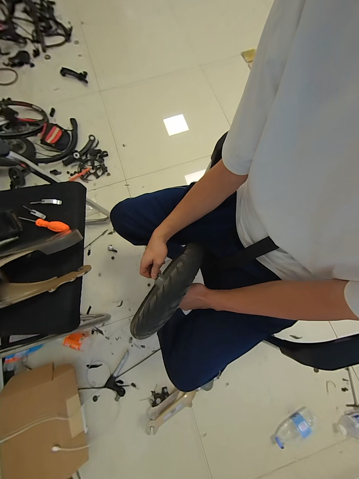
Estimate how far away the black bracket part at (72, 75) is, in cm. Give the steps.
Opposite edges: (59, 71), (88, 81)
Physical size ≈ 22.5 cm
Apparent size = sqrt((88 - 59)^2 + (81 - 71)^2) = 31 px
Focal length ≈ 170 px
Depth = focal length * physical size / apparent size = 170 * 22.5 / 31 = 123.4 cm
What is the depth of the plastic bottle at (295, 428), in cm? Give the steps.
Opposite edges: (272, 443), (311, 413)
Physical size ≈ 21.9 cm
Apparent size = sqrt((311 - 272)^2 + (443 - 413)^2) = 49 px
Depth = focal length * physical size / apparent size = 170 * 21.9 / 49 = 76.0 cm
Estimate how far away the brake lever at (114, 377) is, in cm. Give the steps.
Opposite edges: (126, 350), (122, 396)
Physical size ≈ 22.7 cm
Apparent size = sqrt((126 - 122)^2 + (396 - 350)^2) = 46 px
Depth = focal length * physical size / apparent size = 170 * 22.7 / 46 = 83.9 cm
